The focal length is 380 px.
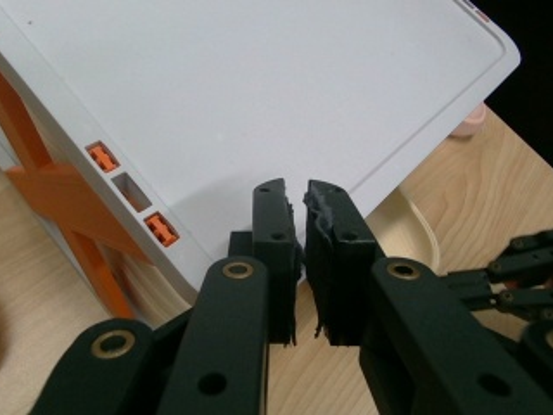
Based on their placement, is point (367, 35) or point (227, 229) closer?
point (227, 229)

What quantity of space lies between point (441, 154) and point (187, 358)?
17.56 inches

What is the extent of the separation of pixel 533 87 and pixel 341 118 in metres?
0.644

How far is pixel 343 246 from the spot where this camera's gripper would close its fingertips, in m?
0.037

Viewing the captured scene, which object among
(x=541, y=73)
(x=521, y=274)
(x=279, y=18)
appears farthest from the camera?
(x=541, y=73)

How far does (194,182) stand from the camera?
0.365ft

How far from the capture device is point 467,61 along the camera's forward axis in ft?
0.659

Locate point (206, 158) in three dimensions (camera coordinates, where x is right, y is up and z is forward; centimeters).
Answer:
(-2.2, 1.5, 11.7)

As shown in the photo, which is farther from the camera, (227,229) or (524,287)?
(524,287)

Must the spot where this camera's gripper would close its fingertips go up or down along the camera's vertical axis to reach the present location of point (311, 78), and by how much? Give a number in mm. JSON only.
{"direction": "up", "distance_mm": 53}

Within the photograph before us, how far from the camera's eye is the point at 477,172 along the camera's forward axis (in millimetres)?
450

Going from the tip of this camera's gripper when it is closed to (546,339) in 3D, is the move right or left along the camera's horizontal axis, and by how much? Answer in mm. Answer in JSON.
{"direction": "right", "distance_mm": 36}

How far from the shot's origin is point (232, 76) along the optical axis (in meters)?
0.135

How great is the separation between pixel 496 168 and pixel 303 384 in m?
0.364

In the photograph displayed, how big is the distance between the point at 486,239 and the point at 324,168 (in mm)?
341

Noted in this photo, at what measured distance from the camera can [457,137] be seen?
0.467 metres

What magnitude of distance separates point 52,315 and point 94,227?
13.2 cm

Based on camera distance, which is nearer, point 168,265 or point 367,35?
point 168,265

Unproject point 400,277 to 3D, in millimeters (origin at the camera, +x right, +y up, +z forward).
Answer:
(23, -13, 72)

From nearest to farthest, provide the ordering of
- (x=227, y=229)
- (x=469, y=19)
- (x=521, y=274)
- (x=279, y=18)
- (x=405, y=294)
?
(x=405, y=294), (x=227, y=229), (x=279, y=18), (x=469, y=19), (x=521, y=274)

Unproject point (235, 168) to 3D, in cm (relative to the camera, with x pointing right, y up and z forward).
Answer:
(-1.2, 1.2, 11.3)

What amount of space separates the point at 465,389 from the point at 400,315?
0.049ft

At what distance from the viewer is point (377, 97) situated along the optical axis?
6.29 inches

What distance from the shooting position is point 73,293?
9.31 inches

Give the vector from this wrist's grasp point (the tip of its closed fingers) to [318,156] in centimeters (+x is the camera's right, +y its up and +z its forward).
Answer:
(1.0, 2.0, 2.1)

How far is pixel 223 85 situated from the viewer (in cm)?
13.2

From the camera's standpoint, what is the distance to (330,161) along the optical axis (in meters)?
0.135
